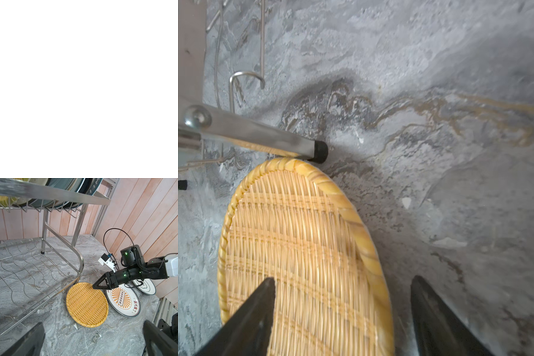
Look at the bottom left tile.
Moving straight along its axis, the tool tip reaches the level of the yellow woven-pattern plate at (87, 304) after 23.9 centimeters.
The left-right offset of the yellow woven-pattern plate at (87, 304) with respect to the end effector is 2.1 centimeters left.
